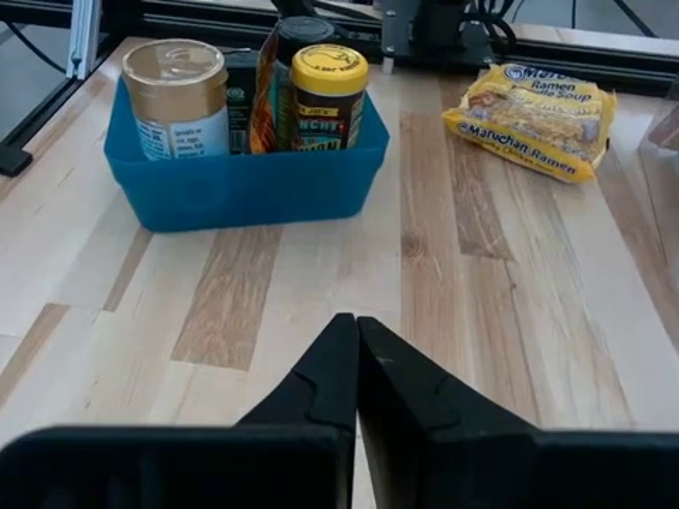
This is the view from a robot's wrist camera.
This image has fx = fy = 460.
**Question:** From this photo, how wide is the packet @ column 535, row 113, in m? Tell me briefly.
**Answer:** roughly 0.126 m

**Question:** Find the depth of the packet @ column 535, row 113. Give it in m. Tell me briefly.
**Answer:** It's about 0.393 m away.

